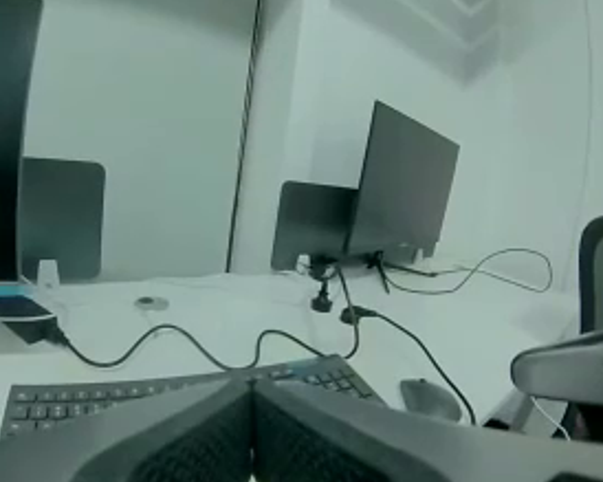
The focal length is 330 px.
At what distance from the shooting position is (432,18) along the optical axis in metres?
1.176

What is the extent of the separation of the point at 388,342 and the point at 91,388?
48.2 centimetres

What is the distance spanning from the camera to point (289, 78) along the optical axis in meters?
0.833

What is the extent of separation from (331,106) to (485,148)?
856 mm

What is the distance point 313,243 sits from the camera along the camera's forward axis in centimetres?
91.4

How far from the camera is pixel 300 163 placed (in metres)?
0.889

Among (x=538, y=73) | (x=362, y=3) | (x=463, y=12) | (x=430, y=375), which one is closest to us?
(x=430, y=375)

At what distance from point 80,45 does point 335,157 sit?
792 mm

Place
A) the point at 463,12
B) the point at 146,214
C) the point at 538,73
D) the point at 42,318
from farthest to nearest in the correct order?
the point at 463,12 → the point at 538,73 → the point at 146,214 → the point at 42,318

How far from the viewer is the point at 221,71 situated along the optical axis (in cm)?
89.5

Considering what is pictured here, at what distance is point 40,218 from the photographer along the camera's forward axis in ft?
1.601

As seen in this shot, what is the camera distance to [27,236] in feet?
1.571

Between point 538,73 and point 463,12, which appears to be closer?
point 538,73

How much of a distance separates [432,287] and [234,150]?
2.402 ft

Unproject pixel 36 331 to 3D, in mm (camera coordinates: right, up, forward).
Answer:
(-363, -134, 367)

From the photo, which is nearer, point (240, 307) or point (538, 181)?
point (240, 307)

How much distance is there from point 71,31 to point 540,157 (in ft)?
5.574

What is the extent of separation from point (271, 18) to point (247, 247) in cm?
71.4

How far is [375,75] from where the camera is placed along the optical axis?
1.045m

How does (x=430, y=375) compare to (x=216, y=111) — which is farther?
(x=216, y=111)

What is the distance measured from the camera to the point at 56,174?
1.597 ft

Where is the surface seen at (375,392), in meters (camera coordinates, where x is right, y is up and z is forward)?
(0.099, -0.197, 0.417)

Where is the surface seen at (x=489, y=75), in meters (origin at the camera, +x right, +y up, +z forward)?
(0.868, 0.720, 1.335)
